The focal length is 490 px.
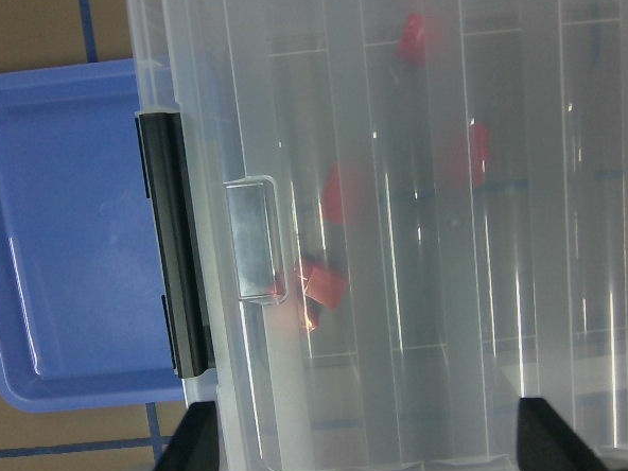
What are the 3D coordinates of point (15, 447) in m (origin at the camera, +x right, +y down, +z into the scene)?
(-0.321, 0.228, 0.536)

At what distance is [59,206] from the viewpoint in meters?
0.493

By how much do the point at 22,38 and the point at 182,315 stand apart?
343 millimetres

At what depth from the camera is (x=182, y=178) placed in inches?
12.29

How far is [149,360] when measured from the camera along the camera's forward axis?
51.4cm

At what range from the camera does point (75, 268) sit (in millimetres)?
502

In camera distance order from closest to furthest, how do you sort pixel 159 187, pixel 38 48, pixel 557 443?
pixel 557 443
pixel 159 187
pixel 38 48

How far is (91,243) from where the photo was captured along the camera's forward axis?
497 millimetres

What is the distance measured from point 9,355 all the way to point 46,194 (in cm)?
16.5

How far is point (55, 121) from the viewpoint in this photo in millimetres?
481

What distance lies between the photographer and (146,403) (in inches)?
20.53

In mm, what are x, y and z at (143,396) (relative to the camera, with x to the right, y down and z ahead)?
(-170, 161, 498)

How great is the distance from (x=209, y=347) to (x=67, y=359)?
0.894 ft

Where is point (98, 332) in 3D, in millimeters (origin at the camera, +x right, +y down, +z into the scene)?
(-221, 100, 511)

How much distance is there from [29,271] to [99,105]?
0.182m

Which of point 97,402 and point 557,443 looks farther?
point 97,402

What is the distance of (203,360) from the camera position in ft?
1.061

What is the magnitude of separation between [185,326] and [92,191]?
0.240m

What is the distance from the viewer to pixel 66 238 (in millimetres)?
497

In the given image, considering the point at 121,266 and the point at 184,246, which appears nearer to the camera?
the point at 184,246

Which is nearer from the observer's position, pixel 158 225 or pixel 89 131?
pixel 158 225

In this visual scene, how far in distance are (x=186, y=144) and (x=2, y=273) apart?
12.09 inches

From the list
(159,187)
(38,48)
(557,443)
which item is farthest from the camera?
(38,48)
